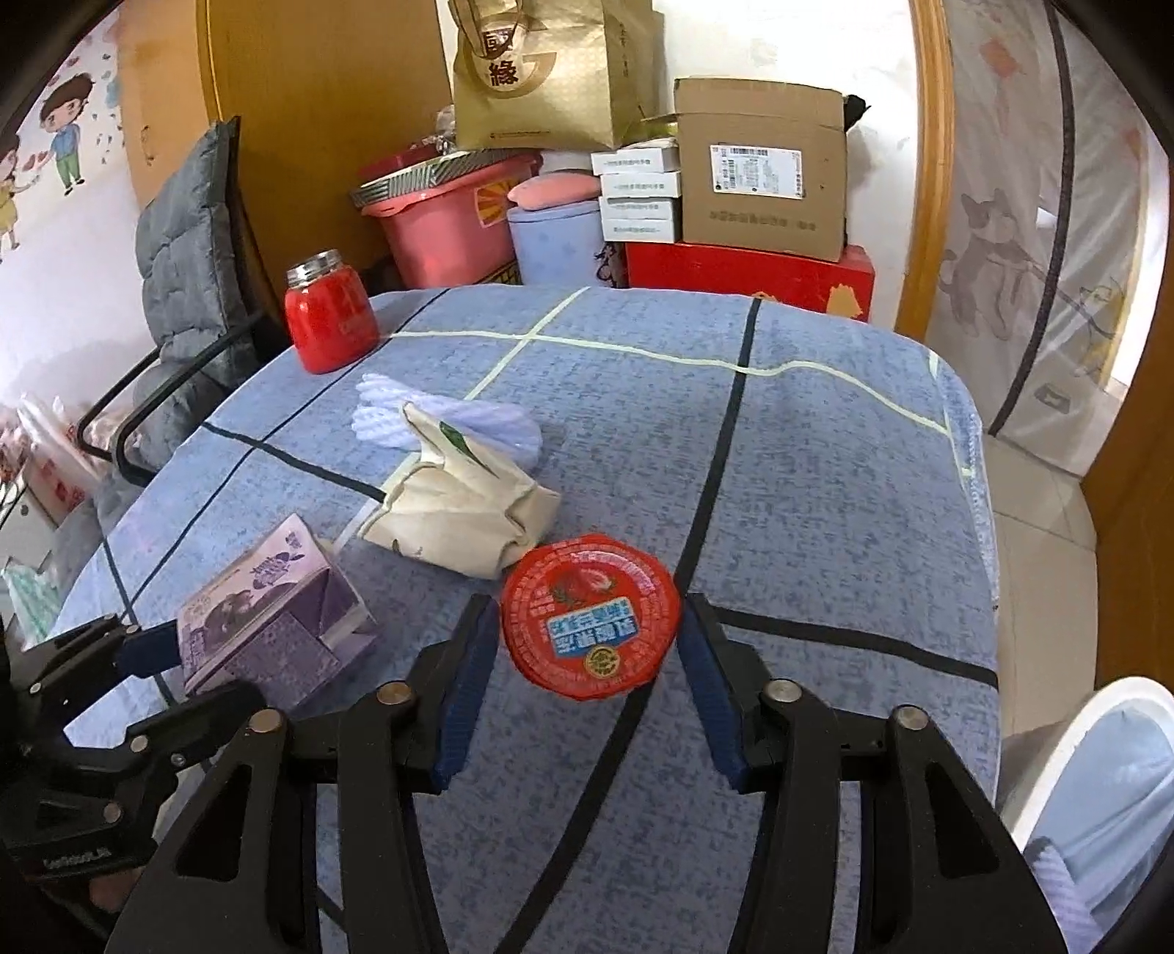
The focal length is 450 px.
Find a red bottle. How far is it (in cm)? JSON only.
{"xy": [328, 306], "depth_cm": 32.3}
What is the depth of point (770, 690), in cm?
7.7
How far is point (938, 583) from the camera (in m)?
0.142
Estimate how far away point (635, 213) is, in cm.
59.3
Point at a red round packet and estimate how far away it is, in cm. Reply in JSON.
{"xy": [588, 607], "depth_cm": 11.6}
